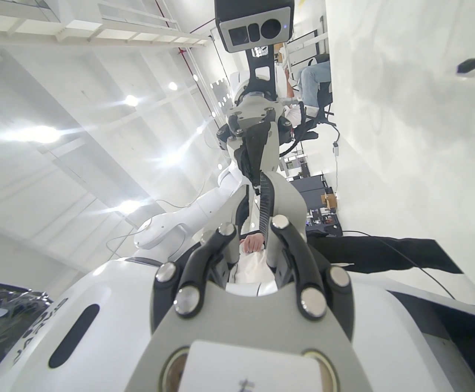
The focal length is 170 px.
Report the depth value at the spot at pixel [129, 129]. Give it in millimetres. Approximately 4294 millimetres.
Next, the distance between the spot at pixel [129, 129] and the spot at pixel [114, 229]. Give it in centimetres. Around 263.0 centimetres.
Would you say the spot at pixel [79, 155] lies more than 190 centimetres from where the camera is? yes
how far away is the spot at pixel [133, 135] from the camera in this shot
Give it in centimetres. It's about 436.8 centimetres away.
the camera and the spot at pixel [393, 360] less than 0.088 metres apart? no
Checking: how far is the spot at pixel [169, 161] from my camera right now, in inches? 203.4 inches.
